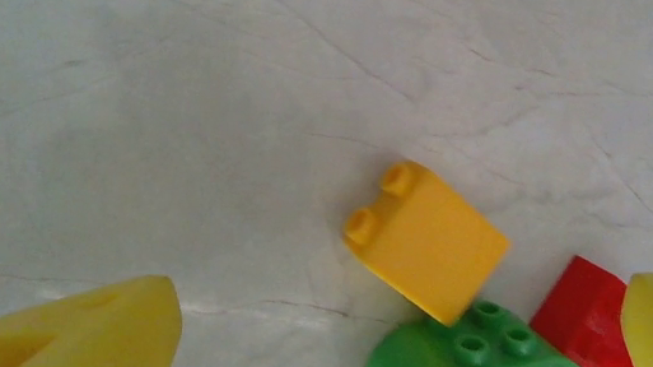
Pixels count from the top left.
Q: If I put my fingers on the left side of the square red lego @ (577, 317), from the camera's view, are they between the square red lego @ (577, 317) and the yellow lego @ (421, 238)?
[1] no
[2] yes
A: 2
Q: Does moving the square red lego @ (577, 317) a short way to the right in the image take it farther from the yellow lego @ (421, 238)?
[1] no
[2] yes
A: 2
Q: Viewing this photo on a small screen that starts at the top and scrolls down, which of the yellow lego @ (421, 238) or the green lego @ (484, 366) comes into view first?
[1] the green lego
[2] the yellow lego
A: 2
